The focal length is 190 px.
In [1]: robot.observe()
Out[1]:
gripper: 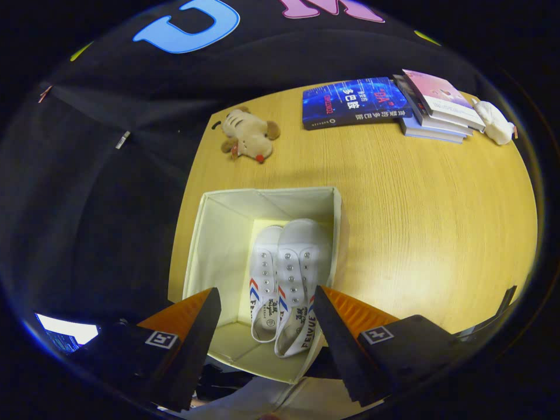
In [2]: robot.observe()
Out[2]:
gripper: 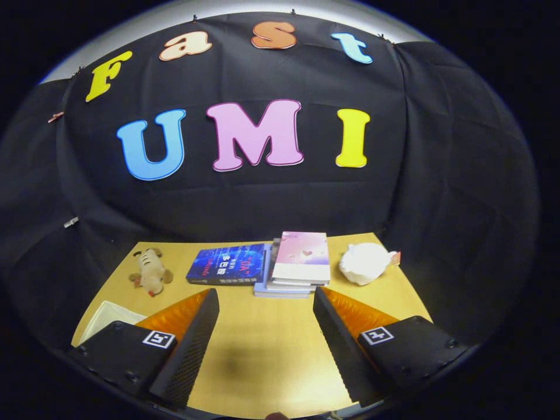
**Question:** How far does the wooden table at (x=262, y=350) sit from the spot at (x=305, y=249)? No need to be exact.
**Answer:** 37 centimetres

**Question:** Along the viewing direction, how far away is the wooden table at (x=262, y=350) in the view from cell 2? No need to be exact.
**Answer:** 34 centimetres

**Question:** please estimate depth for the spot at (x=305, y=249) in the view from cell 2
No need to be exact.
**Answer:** 60 centimetres

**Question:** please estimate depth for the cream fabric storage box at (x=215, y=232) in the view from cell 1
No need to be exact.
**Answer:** 29 centimetres

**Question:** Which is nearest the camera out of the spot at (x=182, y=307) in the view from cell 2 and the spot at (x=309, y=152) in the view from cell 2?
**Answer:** The spot at (x=182, y=307) in the view from cell 2

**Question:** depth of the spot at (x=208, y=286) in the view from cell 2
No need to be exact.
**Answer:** 55 centimetres

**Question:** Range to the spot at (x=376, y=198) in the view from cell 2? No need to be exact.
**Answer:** 88 centimetres

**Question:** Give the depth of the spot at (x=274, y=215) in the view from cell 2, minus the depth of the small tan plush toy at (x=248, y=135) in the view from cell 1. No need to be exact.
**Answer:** 39 centimetres

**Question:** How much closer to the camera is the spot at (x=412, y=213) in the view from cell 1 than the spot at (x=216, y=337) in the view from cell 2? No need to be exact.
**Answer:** 8 centimetres

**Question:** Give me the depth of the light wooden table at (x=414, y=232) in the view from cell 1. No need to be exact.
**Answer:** 28 centimetres

